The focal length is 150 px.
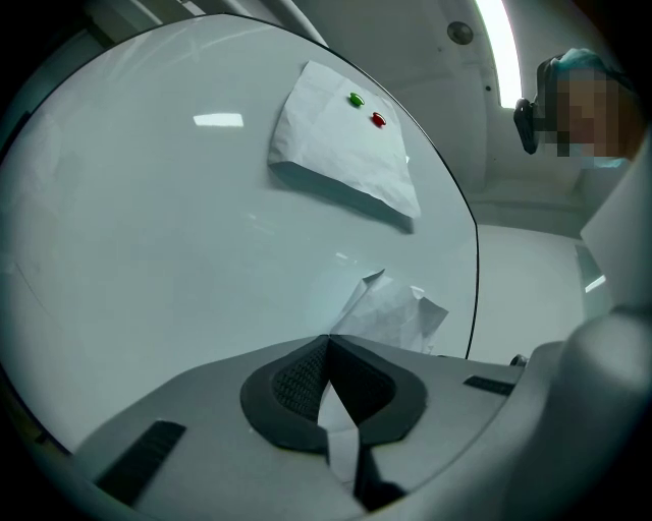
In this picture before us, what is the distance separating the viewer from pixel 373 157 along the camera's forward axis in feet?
0.560

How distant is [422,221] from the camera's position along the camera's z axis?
222mm

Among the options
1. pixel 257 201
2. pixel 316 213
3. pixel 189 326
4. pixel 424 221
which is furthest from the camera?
pixel 424 221

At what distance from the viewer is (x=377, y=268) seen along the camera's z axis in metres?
0.157

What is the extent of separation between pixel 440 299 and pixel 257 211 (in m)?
0.298

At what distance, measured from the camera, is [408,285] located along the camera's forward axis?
181mm

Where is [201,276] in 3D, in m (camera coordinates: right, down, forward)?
(-0.081, 0.011, 0.083)

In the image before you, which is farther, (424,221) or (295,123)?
(424,221)

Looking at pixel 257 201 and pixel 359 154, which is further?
pixel 359 154

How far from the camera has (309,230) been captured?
12.4 cm

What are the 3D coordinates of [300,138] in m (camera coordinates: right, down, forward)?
(-0.025, -0.110, 0.117)

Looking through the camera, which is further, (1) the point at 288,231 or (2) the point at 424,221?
(2) the point at 424,221

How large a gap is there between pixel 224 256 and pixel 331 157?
0.419 ft

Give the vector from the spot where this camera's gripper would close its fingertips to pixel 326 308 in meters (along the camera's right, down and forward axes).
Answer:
(-0.009, -0.013, 0.013)

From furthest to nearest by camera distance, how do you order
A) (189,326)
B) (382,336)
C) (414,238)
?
(414,238), (382,336), (189,326)

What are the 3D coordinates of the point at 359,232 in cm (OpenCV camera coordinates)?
(3.2, -2.7, 15.0)

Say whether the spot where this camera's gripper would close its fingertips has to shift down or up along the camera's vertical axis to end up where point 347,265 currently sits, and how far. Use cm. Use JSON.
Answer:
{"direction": "up", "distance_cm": 4.8}

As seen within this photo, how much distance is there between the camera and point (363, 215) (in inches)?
6.14

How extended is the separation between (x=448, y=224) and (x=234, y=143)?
1.319ft

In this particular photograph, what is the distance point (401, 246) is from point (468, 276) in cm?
34.5

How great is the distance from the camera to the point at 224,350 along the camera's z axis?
0.083 meters

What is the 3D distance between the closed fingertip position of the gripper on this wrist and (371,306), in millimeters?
56

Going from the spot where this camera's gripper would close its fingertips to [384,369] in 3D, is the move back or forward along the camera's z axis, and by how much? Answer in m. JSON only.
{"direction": "back", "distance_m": 0.051}

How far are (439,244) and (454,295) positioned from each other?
0.413 ft

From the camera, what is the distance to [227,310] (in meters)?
0.088

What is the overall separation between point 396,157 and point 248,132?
214 mm

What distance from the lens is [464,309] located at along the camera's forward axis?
0.305 metres
